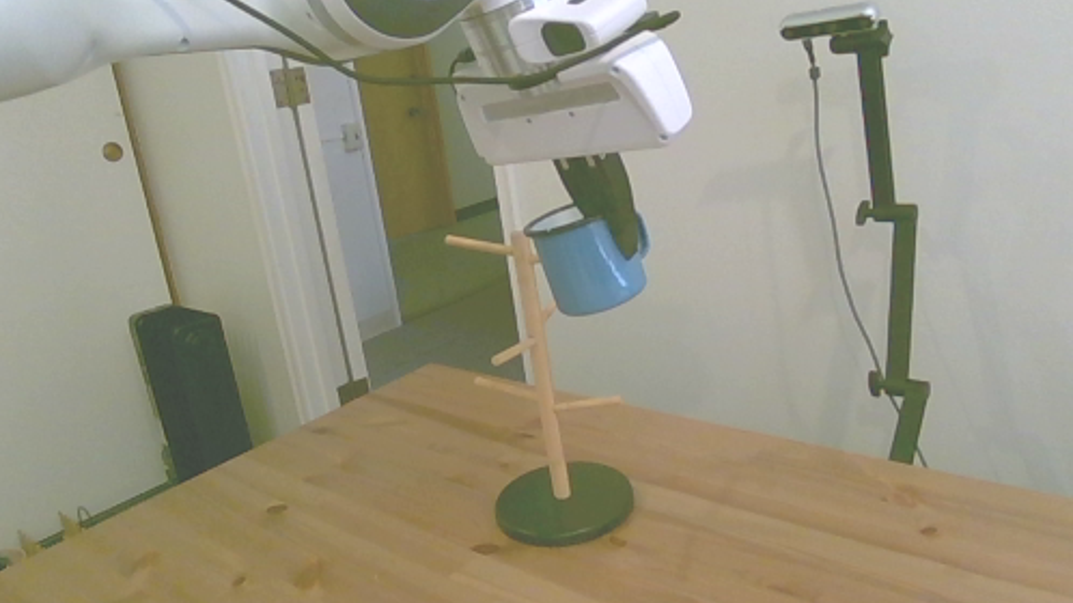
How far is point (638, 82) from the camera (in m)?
0.558
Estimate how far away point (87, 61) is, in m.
0.448
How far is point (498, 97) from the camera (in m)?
0.659
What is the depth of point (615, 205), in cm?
65.9
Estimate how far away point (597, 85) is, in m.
0.590
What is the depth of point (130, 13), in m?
0.507
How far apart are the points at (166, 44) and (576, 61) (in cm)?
26.0
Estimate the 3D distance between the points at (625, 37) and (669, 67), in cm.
3.6
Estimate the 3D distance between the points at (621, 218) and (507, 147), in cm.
10.8
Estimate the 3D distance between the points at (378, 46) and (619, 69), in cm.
15.6
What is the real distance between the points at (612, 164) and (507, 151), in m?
0.092
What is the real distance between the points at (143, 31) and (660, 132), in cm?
33.0
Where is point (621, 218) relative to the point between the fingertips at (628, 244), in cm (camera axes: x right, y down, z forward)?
-0.7, -1.9, -2.6
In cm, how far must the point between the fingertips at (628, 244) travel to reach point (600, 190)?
5.9
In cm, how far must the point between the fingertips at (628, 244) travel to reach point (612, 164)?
7.6
